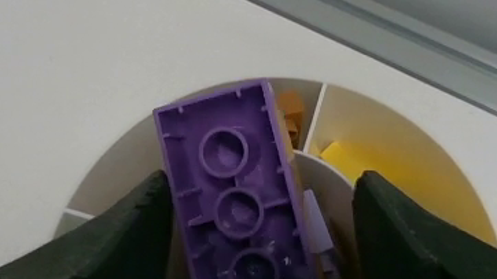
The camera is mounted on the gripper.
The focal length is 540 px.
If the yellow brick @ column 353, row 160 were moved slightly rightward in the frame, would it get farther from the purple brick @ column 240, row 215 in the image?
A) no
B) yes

B

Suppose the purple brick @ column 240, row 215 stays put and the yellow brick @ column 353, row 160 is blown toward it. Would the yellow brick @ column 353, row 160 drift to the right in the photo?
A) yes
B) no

B

